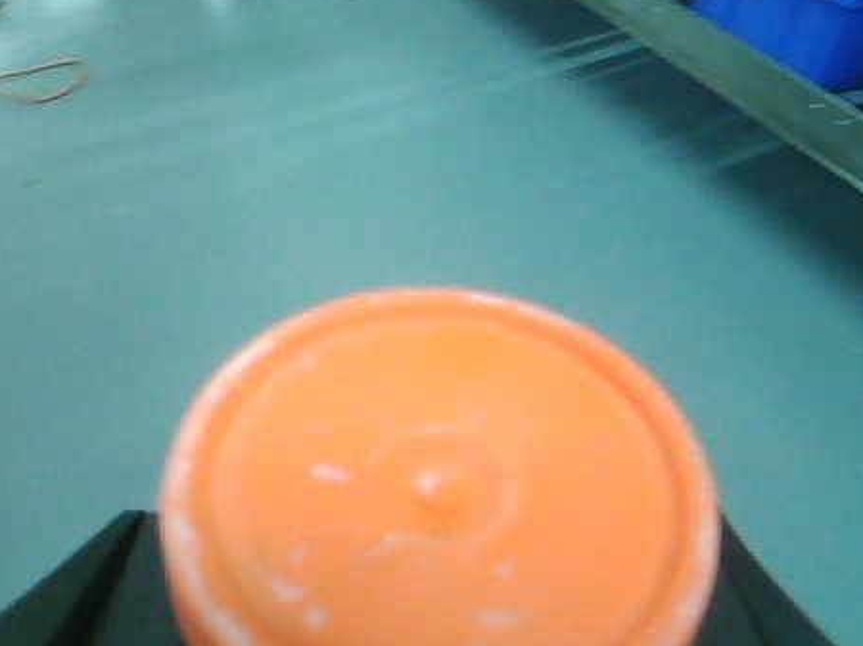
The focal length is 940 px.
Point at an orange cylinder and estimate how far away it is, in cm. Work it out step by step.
Location: (440, 514)
Edges: (163, 545), (716, 545)
Span in the image = 716 - 163 = 553 px
Actual span ≈ 5.2 cm
Depth = focal length · actual span / span in the image = 940 · 5.2 / 553 = 8.8 cm
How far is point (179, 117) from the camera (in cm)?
239.1
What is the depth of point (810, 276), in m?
1.736
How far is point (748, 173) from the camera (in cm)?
202.9
